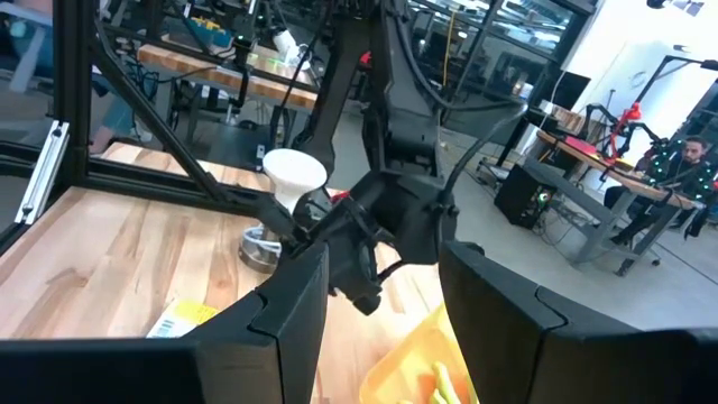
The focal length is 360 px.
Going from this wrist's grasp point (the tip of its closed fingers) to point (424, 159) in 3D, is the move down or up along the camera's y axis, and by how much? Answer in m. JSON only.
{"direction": "up", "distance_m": 0.056}

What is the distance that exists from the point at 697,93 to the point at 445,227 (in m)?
4.386

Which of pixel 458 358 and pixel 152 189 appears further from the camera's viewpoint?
pixel 152 189

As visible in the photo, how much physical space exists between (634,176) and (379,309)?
338.8 centimetres

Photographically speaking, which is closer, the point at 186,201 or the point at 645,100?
the point at 186,201

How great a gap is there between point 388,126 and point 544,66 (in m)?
5.593

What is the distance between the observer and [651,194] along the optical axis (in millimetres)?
2730

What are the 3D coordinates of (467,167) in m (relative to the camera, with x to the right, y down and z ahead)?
(1.388, -0.391, 4.592)

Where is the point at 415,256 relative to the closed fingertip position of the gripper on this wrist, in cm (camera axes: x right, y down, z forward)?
(4.5, 3.5, 23.6)

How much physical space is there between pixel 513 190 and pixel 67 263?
3668 mm

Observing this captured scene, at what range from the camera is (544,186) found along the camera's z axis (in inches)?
131.77

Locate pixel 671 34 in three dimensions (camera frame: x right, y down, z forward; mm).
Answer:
(3611, -1884, 4164)

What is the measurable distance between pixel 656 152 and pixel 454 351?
11.561 feet

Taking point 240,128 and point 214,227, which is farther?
point 240,128

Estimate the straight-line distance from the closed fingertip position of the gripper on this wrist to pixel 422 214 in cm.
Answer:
23.1

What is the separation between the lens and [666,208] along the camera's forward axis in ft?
9.831

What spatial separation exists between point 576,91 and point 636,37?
1.856 m

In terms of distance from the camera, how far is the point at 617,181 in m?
2.883

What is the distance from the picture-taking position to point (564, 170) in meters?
3.577

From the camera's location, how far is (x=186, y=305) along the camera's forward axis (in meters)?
0.459

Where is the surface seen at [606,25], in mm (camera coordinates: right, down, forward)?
(3237, -2246, 4696)

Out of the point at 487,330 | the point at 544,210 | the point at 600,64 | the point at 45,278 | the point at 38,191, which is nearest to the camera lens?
the point at 487,330

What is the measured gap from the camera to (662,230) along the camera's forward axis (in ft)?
10.051

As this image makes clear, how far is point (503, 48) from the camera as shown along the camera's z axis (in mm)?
4916

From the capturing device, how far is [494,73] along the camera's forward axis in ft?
16.478

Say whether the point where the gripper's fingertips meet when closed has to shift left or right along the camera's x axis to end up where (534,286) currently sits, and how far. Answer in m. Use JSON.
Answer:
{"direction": "right", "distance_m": 0.027}

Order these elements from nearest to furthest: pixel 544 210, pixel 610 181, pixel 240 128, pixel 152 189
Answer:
pixel 152 189 → pixel 240 128 → pixel 610 181 → pixel 544 210
